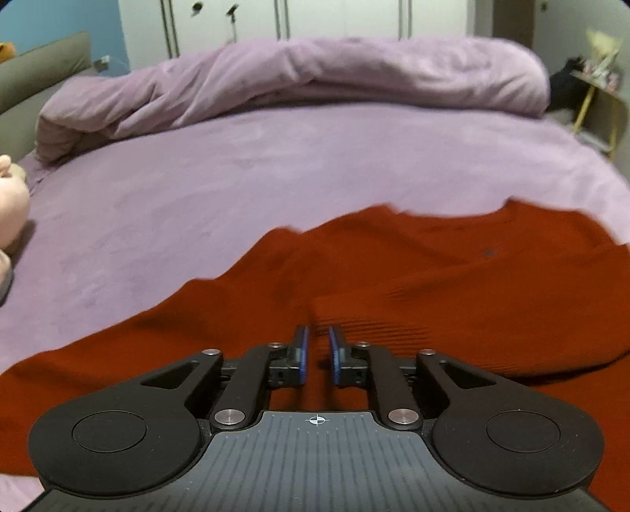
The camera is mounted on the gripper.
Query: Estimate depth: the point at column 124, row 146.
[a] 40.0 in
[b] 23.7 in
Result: b
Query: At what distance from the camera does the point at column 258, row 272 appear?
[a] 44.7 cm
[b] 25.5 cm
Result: b
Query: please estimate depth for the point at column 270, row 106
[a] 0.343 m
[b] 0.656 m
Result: b
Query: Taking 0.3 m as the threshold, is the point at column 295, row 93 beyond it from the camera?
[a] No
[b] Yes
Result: b
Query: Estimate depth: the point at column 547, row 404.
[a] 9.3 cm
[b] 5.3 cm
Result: b
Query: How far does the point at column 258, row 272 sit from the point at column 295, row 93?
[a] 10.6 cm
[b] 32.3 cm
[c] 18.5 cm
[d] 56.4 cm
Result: d
